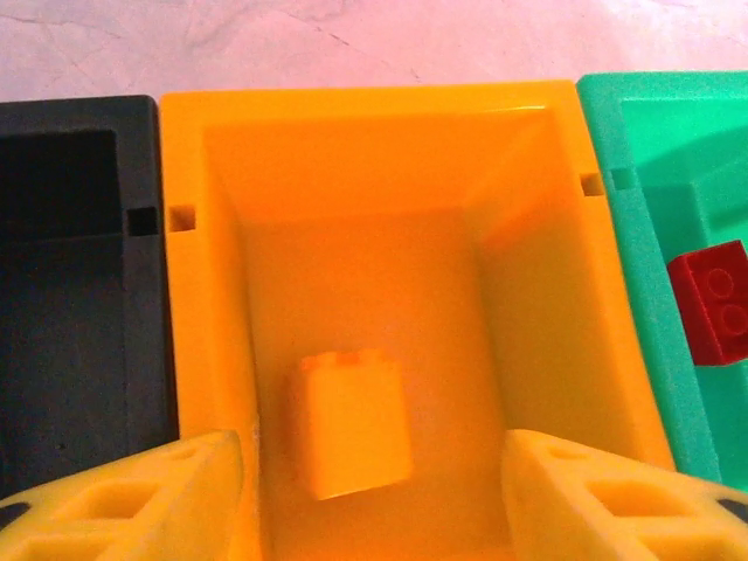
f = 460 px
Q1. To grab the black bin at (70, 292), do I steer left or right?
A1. left

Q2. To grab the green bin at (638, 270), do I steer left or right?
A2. right

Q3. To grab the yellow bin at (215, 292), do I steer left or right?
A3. left

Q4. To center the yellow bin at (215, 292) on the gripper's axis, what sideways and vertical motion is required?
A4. left 0.038 m / up 0.021 m

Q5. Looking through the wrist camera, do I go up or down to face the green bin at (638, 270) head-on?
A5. up

